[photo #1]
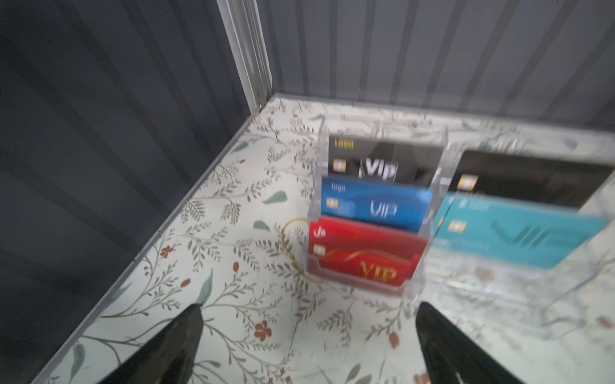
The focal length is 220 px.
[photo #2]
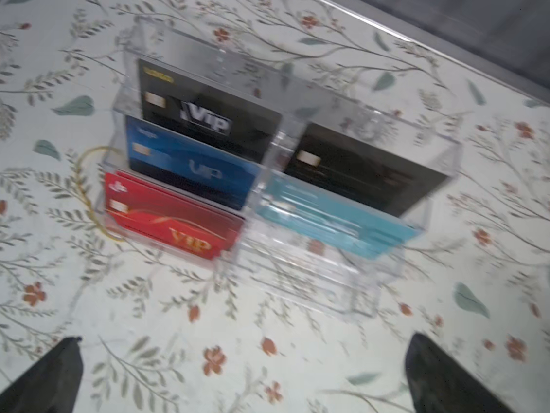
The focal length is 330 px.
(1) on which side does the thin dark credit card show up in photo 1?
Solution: right
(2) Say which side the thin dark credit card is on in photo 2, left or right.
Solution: left
